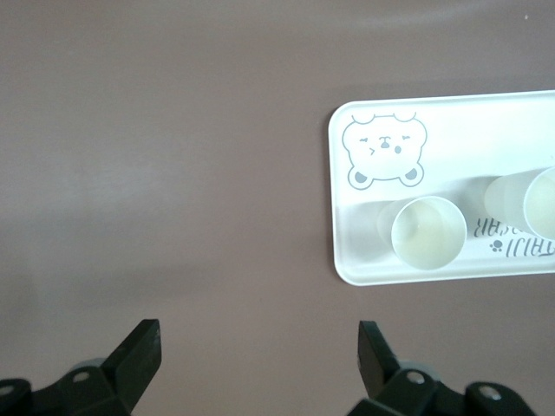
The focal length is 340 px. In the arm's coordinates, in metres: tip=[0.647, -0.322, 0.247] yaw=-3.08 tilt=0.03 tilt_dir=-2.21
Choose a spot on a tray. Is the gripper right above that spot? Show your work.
Tray: at (449, 143)
Spot straight below the gripper: (268, 247)
Error right in the picture ≈ 0.222 m
Error up in the picture ≈ 0.125 m
Picture right, in the arm's axes = (cos(yaw), sin(yaw)) = (cos(-3.08), sin(-3.08)) = (-0.998, -0.062)
Picture up, in the arm's axes = (-sin(yaw), cos(yaw)) = (0.062, -0.998)
Move = error right · picture right + error up · picture up = 0.222 · (-0.998, -0.062) + 0.125 · (0.062, -0.998) = (-0.214, -0.139) m
New position = tip + move = (0.647, -0.322) + (-0.214, -0.139) = (0.433, -0.461) m
Length of the move = √((-0.214)² + (-0.139)²) = 0.255 m
Lined up (within 0.02 m)? 0.255 ≥ 0.02, so no
